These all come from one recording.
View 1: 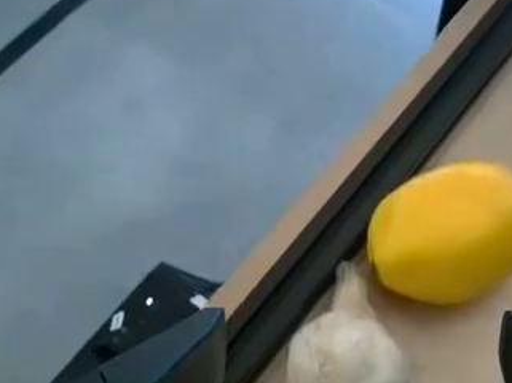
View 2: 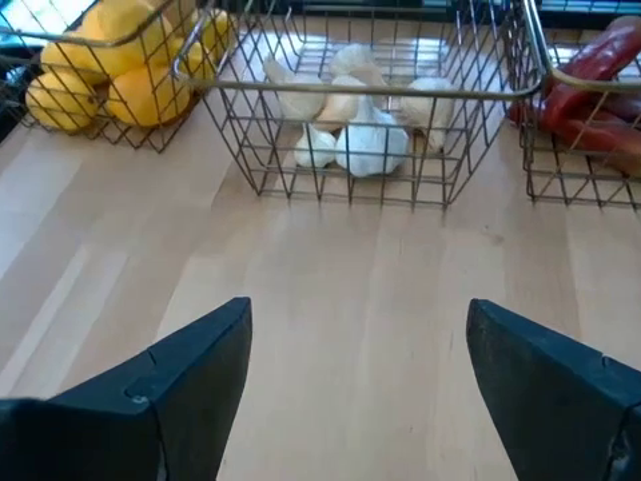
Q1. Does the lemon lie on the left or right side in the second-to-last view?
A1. right

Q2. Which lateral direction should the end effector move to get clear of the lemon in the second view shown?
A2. right

